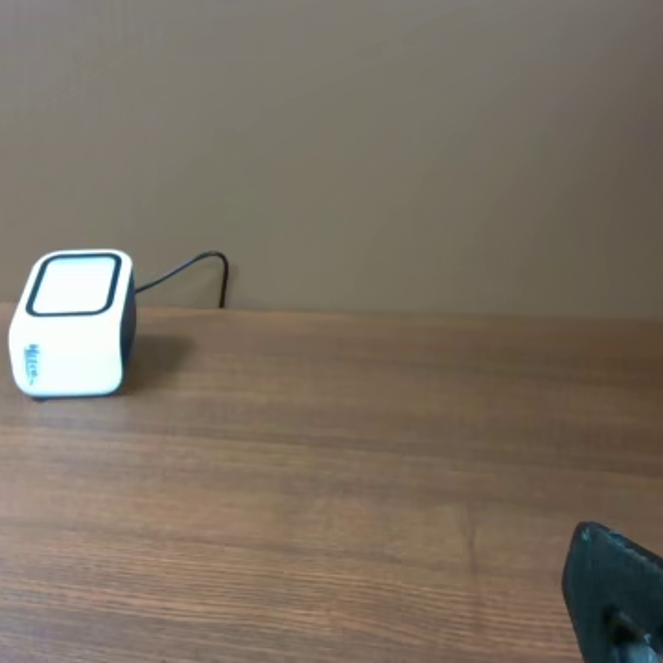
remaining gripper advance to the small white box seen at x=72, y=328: 35.6 centimetres
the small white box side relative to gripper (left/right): left
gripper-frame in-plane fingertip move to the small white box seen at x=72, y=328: left by 16.5 centimetres; down by 12.4 centimetres
